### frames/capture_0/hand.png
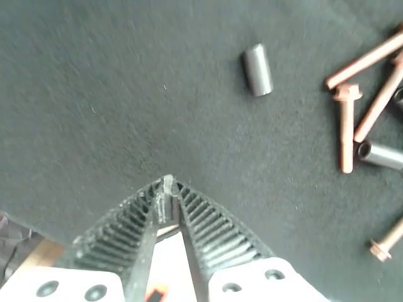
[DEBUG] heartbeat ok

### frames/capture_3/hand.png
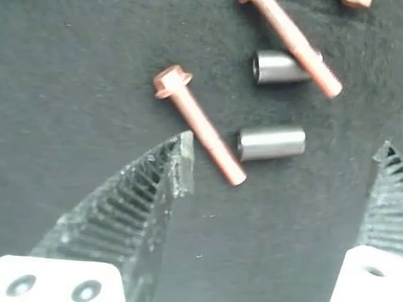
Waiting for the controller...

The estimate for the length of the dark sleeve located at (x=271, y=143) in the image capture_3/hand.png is 4 cm.
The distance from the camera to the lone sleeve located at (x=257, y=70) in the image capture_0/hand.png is 22 cm.
